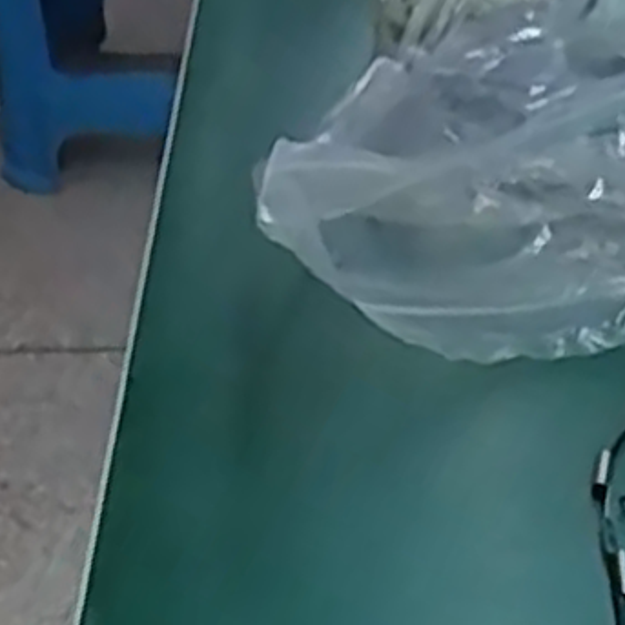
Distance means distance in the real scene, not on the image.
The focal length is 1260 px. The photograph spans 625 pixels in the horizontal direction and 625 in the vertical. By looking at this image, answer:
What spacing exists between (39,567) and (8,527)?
5.7 centimetres

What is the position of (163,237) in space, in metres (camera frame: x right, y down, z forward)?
(-0.047, -0.023, 0.404)

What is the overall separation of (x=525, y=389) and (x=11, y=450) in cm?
106.3

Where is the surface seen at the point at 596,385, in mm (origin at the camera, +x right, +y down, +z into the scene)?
(80, 20, 347)

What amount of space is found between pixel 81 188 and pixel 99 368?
1.232ft

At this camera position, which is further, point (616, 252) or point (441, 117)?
point (616, 252)

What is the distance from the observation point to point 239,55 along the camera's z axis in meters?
0.511

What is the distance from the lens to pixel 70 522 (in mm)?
1260

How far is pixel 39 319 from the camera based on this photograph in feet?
4.919

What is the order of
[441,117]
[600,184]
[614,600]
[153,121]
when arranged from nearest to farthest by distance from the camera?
[614,600], [441,117], [600,184], [153,121]

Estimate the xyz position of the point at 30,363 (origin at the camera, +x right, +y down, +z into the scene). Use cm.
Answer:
(-31.2, 5.8, 142.0)

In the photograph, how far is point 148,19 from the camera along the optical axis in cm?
181.7

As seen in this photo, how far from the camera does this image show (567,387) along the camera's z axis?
345 millimetres

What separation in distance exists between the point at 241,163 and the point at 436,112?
0.112 metres

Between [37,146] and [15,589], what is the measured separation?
0.631 m

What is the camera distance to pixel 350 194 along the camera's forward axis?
334 mm

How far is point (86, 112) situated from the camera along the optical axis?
1.608 metres

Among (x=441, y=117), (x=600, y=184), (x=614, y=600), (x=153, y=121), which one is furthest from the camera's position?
(x=153, y=121)

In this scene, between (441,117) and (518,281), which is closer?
(441,117)

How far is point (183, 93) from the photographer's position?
48.1 centimetres

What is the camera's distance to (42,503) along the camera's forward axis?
127.2cm

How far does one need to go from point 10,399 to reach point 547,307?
110.2 centimetres
